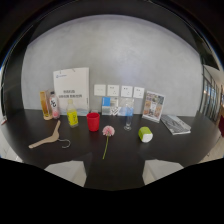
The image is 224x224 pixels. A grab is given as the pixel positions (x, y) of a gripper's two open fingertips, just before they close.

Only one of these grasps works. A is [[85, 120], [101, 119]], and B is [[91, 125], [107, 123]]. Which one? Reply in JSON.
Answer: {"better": "A", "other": "slips"}

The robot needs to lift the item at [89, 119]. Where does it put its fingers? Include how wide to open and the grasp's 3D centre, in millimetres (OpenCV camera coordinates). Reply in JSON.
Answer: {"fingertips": [[85, 120], [101, 119]], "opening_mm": 90, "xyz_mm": [-104, 40, 474]}

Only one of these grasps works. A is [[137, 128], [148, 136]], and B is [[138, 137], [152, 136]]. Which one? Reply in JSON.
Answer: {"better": "B", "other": "finger_hits_object"}

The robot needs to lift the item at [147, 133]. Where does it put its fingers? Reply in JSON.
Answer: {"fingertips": [[138, 137], [153, 137]]}

